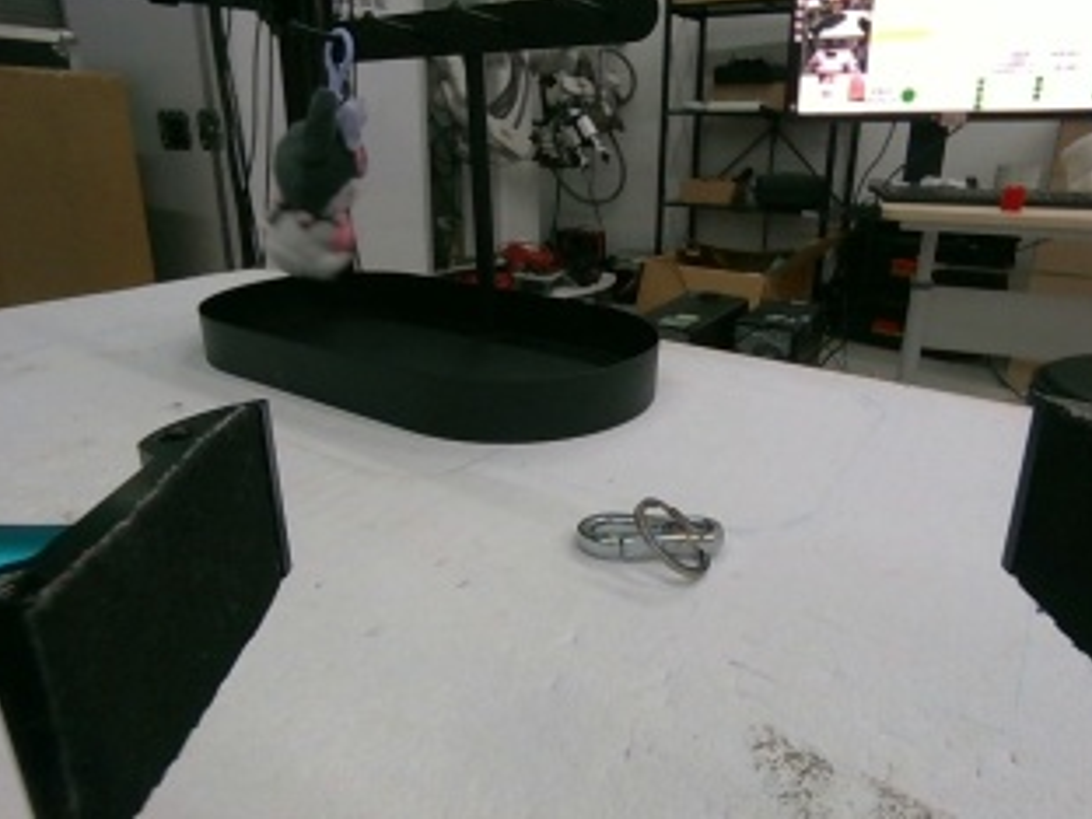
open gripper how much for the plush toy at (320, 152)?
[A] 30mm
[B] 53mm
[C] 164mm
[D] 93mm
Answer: B
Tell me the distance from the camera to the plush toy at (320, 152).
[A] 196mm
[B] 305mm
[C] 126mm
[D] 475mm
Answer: D
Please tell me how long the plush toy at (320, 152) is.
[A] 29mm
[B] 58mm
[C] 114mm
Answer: C
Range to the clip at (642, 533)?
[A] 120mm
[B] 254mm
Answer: B
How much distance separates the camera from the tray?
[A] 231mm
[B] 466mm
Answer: B
